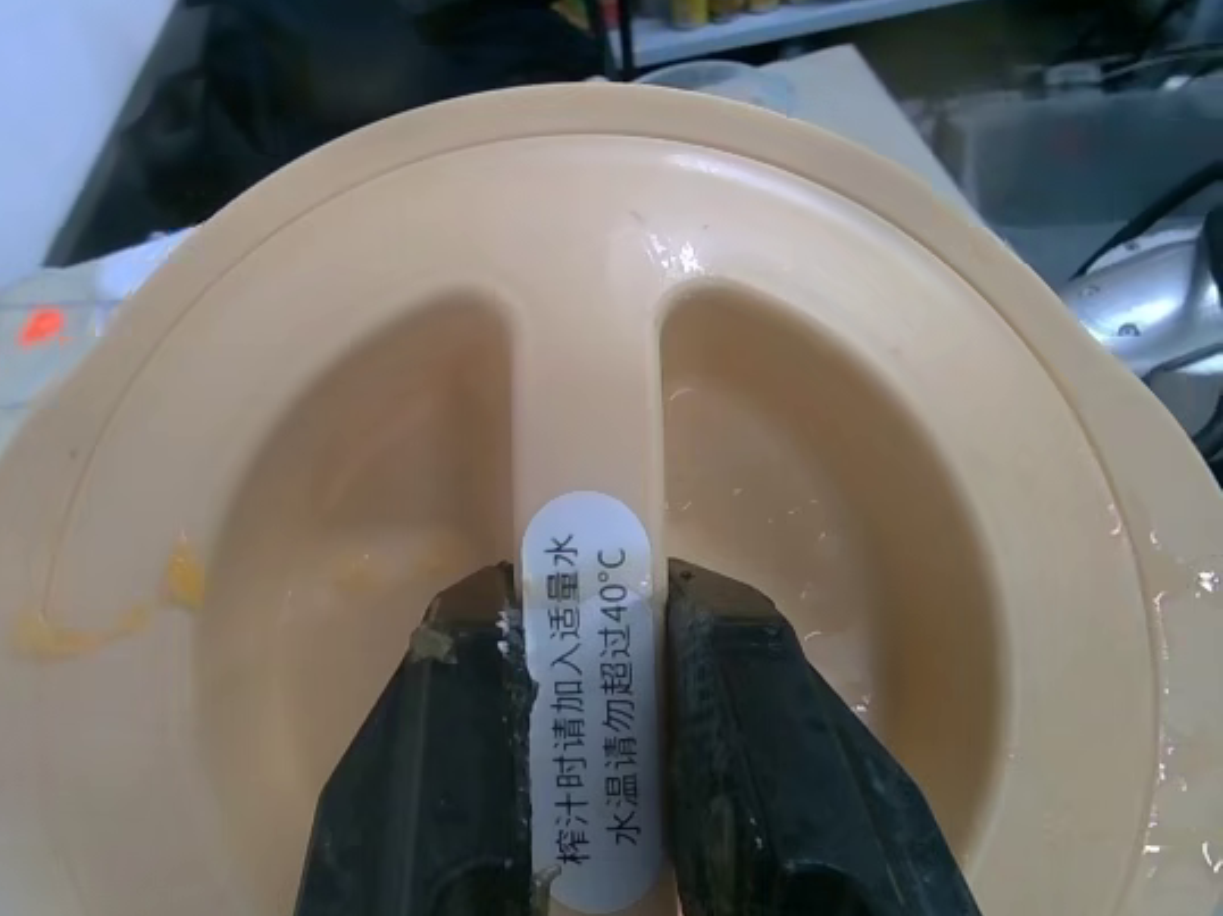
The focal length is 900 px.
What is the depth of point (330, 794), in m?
0.07
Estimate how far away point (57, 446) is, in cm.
10.2
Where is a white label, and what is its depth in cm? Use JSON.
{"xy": [583, 655], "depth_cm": 8.6}
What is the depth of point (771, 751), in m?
0.07
